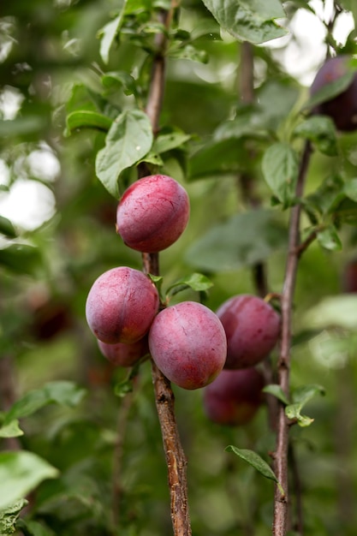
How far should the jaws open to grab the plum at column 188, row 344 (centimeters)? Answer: 4.4 cm
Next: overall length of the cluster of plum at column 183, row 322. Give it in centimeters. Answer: 13.5 cm
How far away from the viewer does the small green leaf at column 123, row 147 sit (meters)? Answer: 0.534 m
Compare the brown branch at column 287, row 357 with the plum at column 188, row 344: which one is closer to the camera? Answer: The plum
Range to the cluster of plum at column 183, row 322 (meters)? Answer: 0.489 m
